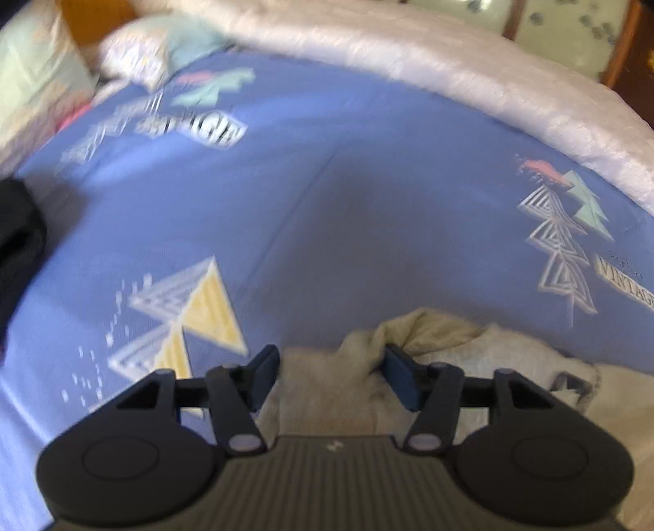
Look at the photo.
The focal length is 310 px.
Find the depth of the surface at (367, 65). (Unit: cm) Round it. 44 cm
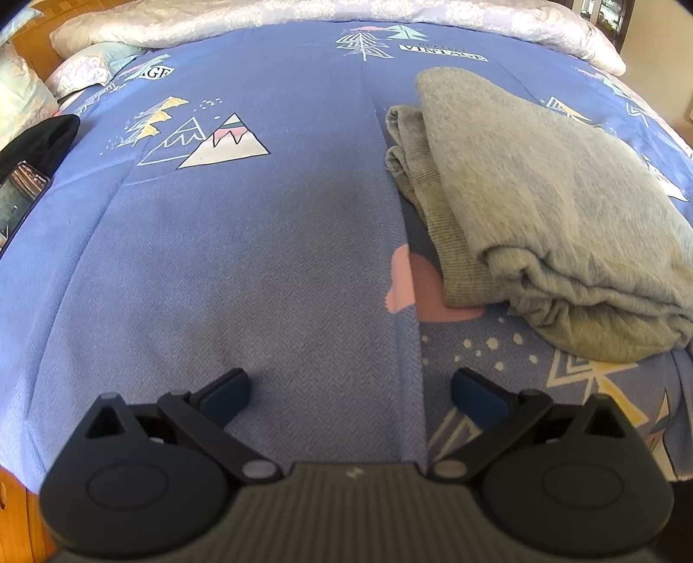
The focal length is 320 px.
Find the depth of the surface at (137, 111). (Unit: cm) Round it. 34 cm
